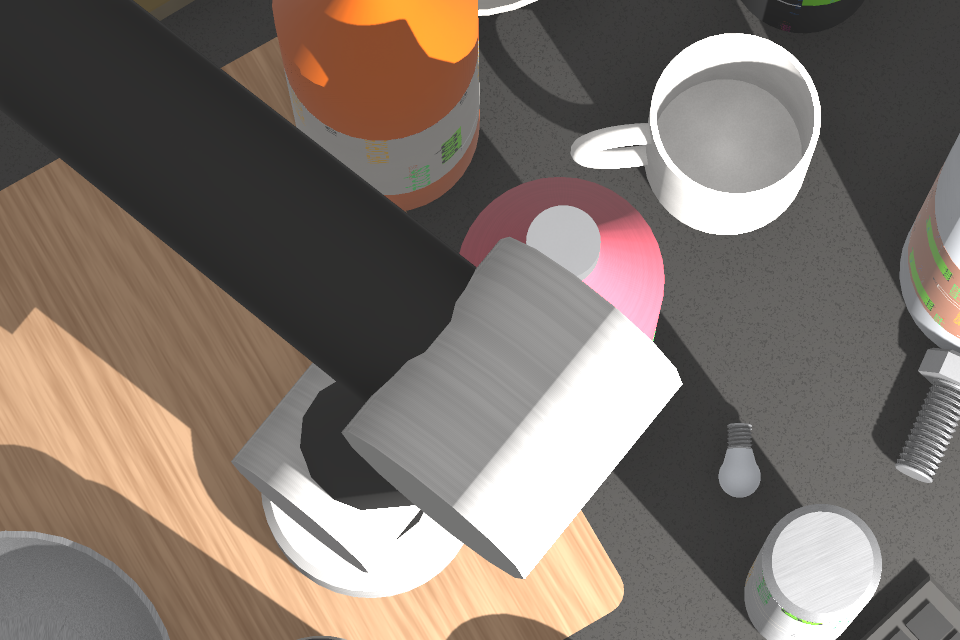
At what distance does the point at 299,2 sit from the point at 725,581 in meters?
0.385

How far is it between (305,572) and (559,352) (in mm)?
602

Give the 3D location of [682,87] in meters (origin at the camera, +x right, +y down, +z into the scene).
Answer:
(0.097, -0.112, 1.923)

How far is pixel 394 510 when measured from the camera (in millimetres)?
1722

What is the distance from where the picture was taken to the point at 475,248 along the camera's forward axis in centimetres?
167.4

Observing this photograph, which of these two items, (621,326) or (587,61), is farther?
(587,61)

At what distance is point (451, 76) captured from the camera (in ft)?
5.639

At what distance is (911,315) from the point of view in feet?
6.291

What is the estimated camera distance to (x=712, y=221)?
1.898 meters

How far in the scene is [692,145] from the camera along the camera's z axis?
1.930 metres

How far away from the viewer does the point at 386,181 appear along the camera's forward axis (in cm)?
185.9

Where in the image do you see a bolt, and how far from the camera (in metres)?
[933, 416], 1.886 metres

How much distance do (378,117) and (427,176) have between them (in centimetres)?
14.1

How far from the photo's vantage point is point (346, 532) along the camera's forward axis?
5.610 ft

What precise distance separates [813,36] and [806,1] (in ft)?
0.216

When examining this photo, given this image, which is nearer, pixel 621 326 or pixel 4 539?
pixel 621 326

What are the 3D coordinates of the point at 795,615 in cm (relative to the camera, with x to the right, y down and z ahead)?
(13.9, 13.0, 176.2)

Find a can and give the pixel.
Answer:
(813, 574)
